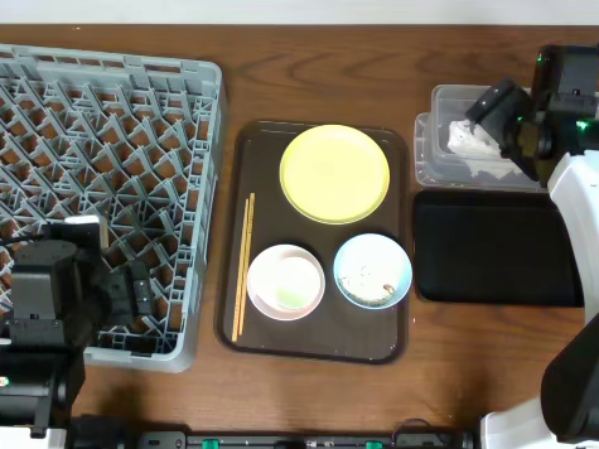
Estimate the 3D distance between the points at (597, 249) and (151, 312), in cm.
45.7
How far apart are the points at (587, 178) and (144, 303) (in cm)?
47.3
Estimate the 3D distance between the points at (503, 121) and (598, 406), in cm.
39.9
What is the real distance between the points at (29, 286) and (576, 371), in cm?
46.0
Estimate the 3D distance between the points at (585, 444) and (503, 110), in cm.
40.7
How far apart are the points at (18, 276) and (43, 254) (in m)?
0.037
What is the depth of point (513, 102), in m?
0.723
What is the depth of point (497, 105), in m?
0.726
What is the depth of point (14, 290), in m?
0.510
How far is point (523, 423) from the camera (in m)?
0.585
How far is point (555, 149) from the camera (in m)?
0.560
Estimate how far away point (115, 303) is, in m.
0.650
